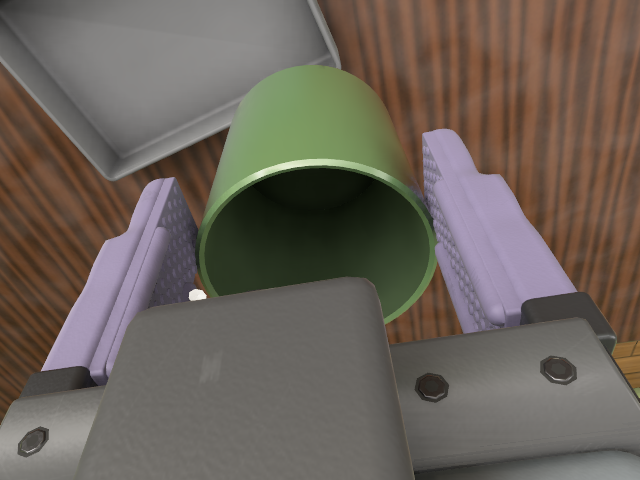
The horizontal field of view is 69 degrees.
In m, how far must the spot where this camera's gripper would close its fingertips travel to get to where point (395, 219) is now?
0.058

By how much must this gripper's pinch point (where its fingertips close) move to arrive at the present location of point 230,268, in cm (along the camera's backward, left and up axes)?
(-2.6, 3.0, -2.8)

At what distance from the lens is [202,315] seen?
0.182 feet

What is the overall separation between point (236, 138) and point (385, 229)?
7.7 centimetres

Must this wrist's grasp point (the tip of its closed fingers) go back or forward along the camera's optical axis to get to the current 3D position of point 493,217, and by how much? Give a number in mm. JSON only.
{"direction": "back", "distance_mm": 50}

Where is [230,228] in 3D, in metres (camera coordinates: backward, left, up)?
(-0.195, 0.037, 0.005)

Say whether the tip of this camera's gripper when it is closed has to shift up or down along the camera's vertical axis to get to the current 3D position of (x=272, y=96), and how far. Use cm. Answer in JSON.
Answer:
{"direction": "up", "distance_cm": 3.8}

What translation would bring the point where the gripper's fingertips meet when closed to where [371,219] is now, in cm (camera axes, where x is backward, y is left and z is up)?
(-6.3, -2.9, -0.7)

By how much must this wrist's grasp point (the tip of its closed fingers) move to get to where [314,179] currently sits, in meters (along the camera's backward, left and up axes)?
(-0.076, -0.002, 0.014)

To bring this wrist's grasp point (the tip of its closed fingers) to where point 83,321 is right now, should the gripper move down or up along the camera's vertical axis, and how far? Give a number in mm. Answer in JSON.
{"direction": "down", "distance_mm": 35}

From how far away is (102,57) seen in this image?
0.370 m

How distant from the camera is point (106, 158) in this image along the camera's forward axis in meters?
0.405

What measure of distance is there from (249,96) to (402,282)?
0.100 m

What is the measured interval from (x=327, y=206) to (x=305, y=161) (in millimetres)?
111

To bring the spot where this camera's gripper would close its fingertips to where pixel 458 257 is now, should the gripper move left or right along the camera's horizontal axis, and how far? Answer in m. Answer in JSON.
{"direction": "right", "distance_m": 0.041}

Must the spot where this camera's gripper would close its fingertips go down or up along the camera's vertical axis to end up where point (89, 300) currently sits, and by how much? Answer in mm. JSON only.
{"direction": "down", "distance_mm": 31}

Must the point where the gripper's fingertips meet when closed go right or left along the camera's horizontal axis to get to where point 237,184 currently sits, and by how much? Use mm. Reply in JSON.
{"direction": "left", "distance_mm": 19}

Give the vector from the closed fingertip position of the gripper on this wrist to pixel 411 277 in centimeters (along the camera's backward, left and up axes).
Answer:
(-1.8, -3.9, -3.1)

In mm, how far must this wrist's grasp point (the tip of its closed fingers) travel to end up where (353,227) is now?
73

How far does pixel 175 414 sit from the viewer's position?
0.046m
